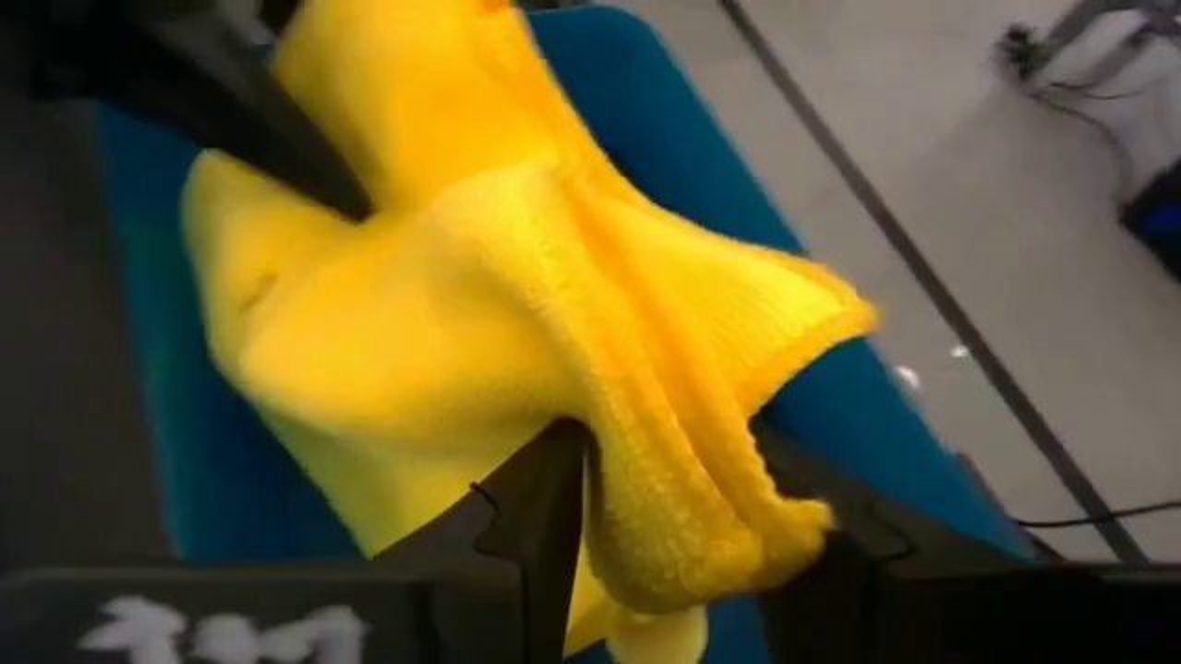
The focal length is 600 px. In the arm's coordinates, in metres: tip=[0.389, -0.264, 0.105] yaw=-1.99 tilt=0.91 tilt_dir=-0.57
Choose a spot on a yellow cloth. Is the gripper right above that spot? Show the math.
Yellow cloth: pixel (526, 301)
Where the gripper would land: (651, 436)
Gap right in the picture ≈ -0.025 m
Gap up in the picture ≈ 0.017 m
Picture right, in the arm's axes = (cos(yaw), sin(yaw)) = (cos(-1.99), sin(-1.99)) = (-0.407, -0.913)
Picture up, in the arm's axes = (-sin(yaw), cos(yaw)) = (0.913, -0.407)
Move = gap right × picture right + gap up × picture up = -0.025 × (-0.407, -0.913) + 0.017 × (0.913, -0.407) = (0.026, 0.016) m
New position = tip + move = (0.389, -0.264) + (0.026, 0.016) = (0.415, -0.248) m
Distance to move = √(0.026² + 0.016²) = 0.031 m
Lined up (within 0.02 m)? 0.031 ≥ 0.02, so no
